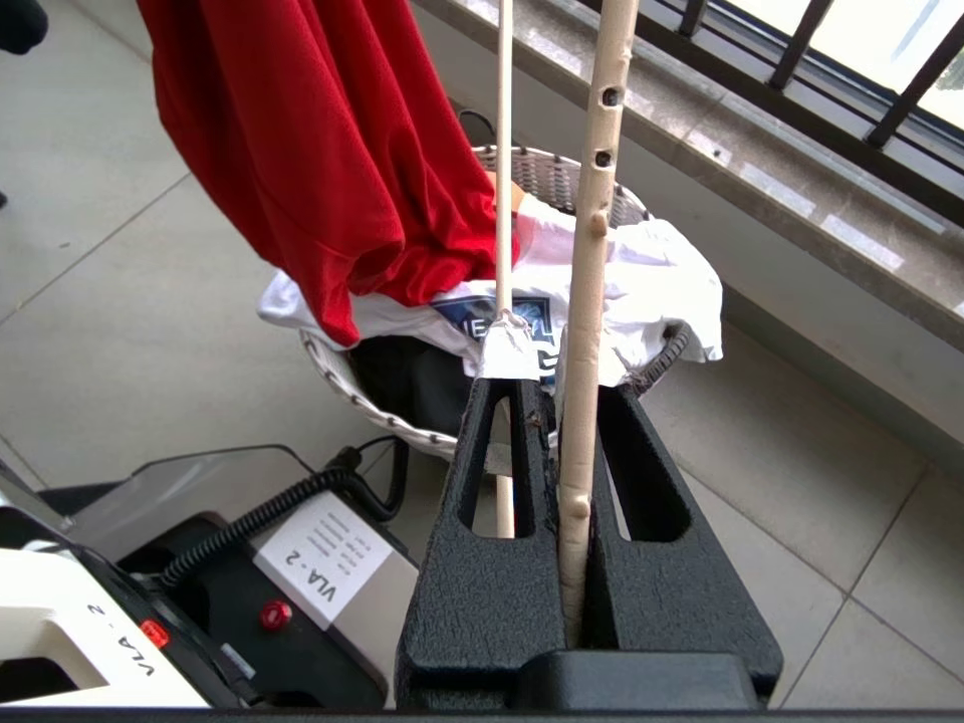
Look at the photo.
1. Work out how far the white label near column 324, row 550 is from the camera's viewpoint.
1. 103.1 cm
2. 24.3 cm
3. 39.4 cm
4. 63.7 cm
4
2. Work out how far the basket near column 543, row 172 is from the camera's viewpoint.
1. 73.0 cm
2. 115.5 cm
1
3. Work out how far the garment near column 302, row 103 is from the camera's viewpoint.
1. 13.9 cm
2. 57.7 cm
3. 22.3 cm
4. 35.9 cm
4
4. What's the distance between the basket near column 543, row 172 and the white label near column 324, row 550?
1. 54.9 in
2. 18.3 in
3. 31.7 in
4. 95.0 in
2
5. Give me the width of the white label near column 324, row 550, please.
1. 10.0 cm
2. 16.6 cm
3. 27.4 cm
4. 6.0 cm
1
